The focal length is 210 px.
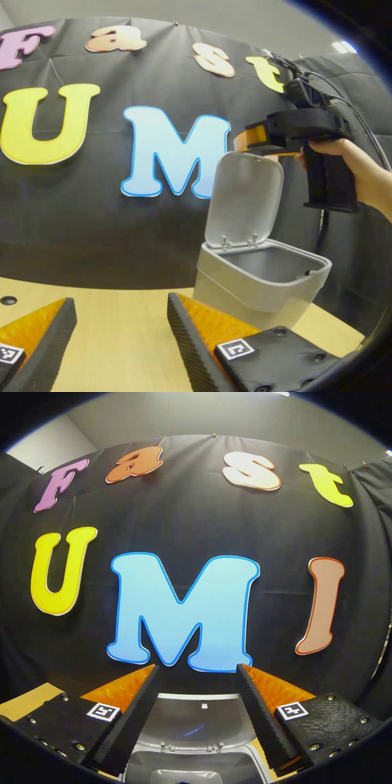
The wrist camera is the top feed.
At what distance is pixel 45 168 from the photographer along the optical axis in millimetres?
505

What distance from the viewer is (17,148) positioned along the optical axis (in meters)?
0.455

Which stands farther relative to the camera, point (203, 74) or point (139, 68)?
point (203, 74)

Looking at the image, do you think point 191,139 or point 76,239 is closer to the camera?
point 76,239

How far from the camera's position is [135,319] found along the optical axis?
0.478 metres

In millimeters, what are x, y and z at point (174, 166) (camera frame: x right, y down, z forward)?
(-66, -109, 668)

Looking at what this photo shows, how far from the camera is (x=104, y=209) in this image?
1.947ft

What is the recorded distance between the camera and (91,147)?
1.870ft

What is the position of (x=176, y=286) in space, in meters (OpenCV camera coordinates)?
(-0.050, 0.384, 0.718)

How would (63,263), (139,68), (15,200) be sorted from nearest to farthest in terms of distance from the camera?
(15,200) < (63,263) < (139,68)

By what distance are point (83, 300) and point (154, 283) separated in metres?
0.266

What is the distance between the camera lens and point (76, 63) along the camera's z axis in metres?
0.530

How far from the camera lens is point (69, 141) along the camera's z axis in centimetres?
53.4

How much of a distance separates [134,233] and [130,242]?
0.114 ft

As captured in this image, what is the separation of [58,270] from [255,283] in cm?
61.4

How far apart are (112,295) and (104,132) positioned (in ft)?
2.041

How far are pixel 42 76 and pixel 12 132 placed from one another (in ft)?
0.895

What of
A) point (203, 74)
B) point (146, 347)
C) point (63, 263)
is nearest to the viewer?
point (146, 347)

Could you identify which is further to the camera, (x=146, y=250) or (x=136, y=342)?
(x=146, y=250)

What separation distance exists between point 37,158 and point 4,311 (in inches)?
21.97

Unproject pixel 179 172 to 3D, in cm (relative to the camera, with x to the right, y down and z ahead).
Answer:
(-5.3, -8.6, 67.4)

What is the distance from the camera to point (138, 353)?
0.338 metres

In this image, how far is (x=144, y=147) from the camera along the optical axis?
24.72 inches
